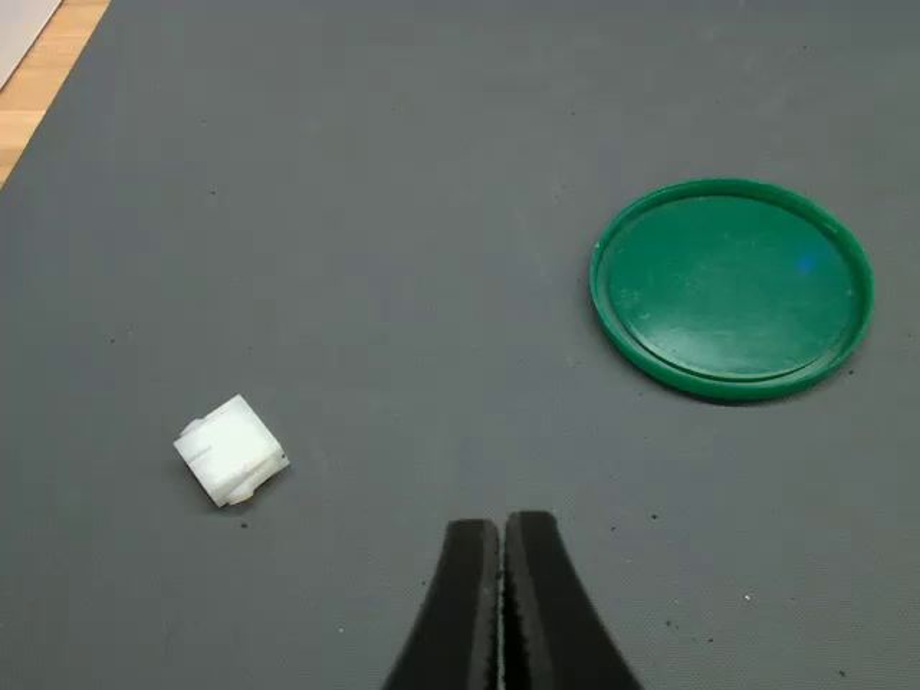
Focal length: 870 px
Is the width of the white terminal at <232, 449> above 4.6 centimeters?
nope
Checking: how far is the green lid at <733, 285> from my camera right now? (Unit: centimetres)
roughly 27.8 centimeters
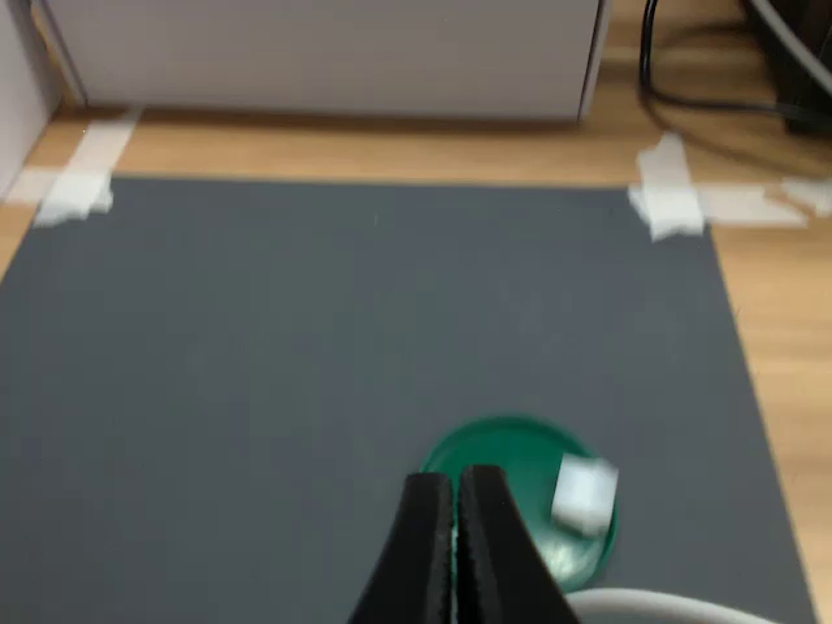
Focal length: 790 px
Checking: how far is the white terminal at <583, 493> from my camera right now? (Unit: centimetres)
roughly 33.5 centimeters
